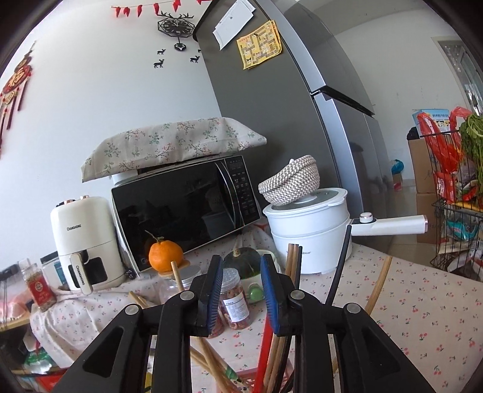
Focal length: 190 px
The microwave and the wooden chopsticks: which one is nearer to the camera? the wooden chopsticks
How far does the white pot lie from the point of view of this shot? approx. 15.4 inches
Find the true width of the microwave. approx. 10.1 inches
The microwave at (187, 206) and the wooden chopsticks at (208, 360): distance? approx. 17.8 inches
